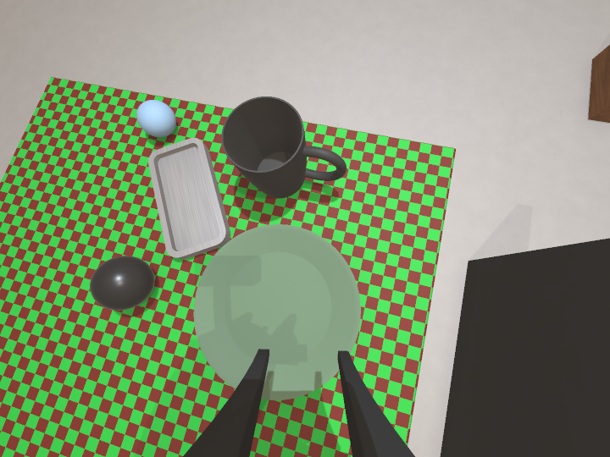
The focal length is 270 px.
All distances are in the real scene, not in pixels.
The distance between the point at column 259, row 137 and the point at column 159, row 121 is 12.5 centimetres.
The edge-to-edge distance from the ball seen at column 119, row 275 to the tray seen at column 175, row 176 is 2.3 centimetres.
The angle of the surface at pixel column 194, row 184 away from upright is 90 deg.
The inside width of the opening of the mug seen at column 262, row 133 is 7.1 centimetres.
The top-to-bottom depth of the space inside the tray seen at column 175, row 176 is 0.8 centimetres.
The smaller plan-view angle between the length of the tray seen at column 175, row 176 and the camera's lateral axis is 72 deg.
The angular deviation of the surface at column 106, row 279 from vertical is 81 deg.
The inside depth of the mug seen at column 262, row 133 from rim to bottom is 8.9 centimetres.
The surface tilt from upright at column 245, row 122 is 2 deg.
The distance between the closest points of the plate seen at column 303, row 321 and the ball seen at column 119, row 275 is 4.7 centimetres.
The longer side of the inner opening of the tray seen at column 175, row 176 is 12.5 centimetres.
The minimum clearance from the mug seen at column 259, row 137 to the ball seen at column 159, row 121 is 11.2 centimetres.
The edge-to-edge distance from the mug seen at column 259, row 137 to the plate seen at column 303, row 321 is 3.2 centimetres.
